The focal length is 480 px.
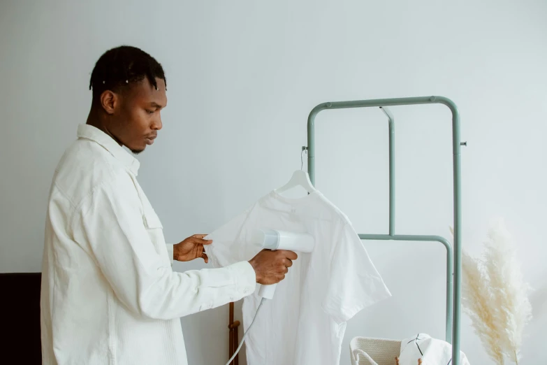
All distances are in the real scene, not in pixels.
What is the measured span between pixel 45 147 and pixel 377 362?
1748 millimetres

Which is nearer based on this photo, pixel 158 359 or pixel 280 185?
pixel 158 359

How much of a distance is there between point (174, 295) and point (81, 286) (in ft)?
0.67

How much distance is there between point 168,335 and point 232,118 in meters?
1.19

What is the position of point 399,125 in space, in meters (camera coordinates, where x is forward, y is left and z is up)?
(1.93, -0.50, 0.23)

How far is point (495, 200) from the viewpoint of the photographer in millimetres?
1843

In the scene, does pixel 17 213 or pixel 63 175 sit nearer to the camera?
pixel 63 175

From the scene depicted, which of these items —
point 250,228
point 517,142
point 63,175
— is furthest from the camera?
point 517,142

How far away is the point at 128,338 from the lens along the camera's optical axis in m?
1.03

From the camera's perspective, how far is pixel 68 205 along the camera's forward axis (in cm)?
99

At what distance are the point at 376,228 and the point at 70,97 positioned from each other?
1525 millimetres

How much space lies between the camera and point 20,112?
2297mm

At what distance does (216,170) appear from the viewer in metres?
2.12

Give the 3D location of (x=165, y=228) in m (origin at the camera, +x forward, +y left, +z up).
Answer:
(2.18, 0.49, -0.21)

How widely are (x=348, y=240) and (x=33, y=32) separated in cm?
191

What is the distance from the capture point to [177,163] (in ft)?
7.09

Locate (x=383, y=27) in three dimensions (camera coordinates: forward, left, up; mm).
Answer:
(1946, -443, 625)

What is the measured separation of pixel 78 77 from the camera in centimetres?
226

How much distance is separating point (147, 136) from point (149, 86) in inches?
4.7

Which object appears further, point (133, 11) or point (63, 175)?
point (133, 11)

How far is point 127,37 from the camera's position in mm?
2232

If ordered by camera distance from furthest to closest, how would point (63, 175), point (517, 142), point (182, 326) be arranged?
point (182, 326), point (517, 142), point (63, 175)

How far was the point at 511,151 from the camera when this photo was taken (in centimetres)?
183
